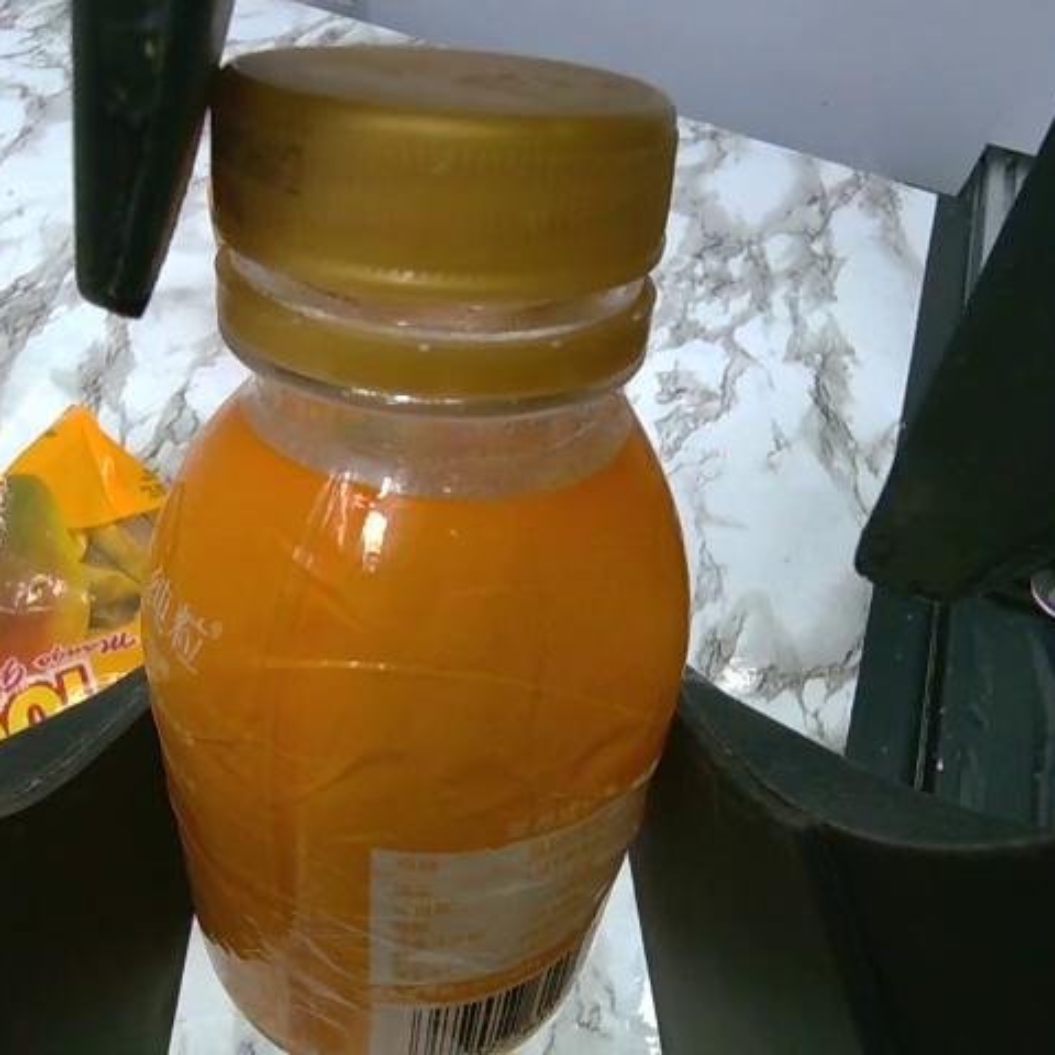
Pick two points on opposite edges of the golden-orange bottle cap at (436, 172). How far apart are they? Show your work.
Physical size ≈ 3.6 cm
Edges: (214, 164), (671, 182)
Size in the image = √((671 - 214)² + (182 - 164)²) = 457 px
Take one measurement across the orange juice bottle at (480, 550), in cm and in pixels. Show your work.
Physical size ≈ 5.5 cm
Edges: (154, 550), (682, 550)
Size in the image = 682 - 154 = 528 px
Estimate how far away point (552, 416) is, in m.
0.074
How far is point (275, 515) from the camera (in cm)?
7.6
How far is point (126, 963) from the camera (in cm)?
9.9
